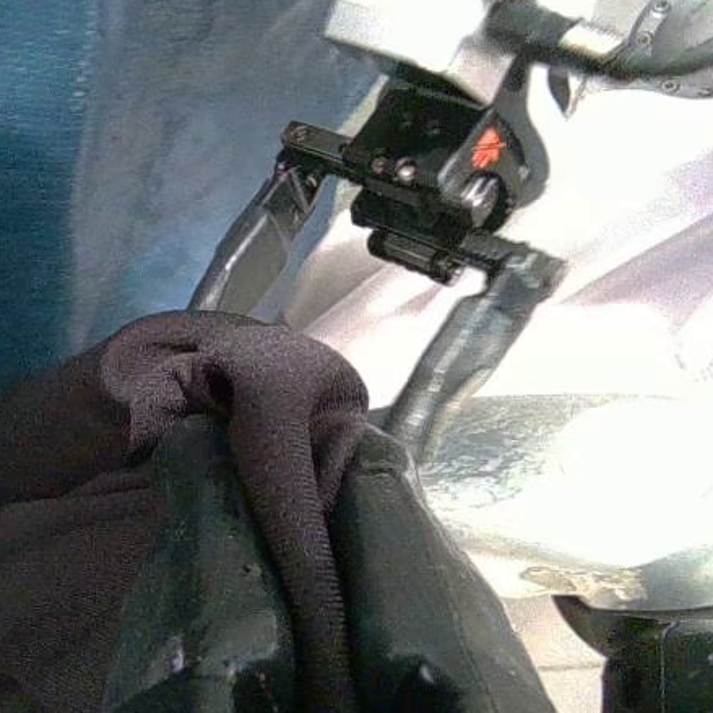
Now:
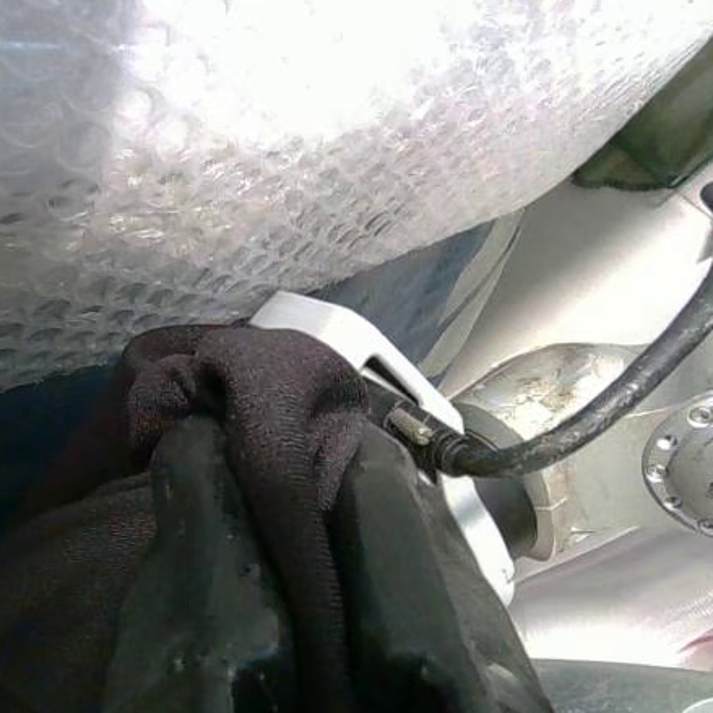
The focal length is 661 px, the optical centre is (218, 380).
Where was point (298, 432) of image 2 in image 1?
on the gripper
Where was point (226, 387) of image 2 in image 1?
on the gripper
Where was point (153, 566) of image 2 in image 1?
on the gripper
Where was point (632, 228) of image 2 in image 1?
out of view
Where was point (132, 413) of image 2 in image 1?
on the gripper
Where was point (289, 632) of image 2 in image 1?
on the gripper
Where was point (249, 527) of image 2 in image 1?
on the gripper
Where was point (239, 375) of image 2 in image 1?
on the gripper
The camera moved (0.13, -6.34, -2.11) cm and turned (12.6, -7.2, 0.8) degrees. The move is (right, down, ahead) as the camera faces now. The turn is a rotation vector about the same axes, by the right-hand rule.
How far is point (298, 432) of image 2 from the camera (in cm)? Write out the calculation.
Match in image 1: it moves with the camera, so can't triangulate
Estimated depth ≈ 7.3 cm
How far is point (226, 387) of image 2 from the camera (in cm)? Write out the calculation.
Match in image 1: it moves with the camera, so can't triangulate
Estimated depth ≈ 8.3 cm
